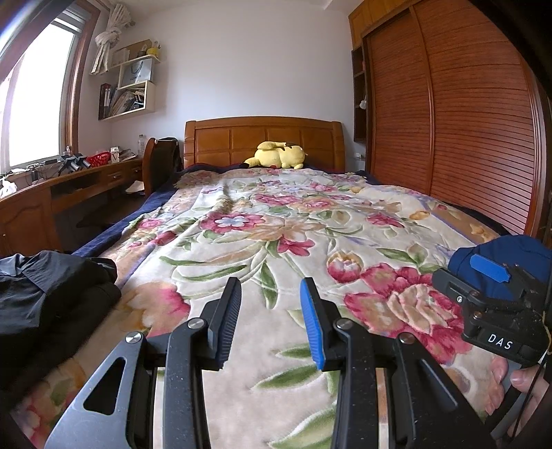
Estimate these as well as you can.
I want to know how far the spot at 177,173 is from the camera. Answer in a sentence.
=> The spot at 177,173 sits about 143cm away.
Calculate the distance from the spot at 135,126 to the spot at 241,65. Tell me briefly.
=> Best guess: 116cm.
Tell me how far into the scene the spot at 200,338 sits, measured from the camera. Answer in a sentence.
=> It's 7cm away.
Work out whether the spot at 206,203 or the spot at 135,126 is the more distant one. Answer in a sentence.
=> The spot at 135,126, it's more distant.
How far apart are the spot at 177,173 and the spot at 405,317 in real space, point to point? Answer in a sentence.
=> It's about 158cm.
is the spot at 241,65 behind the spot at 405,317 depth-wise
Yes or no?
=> yes
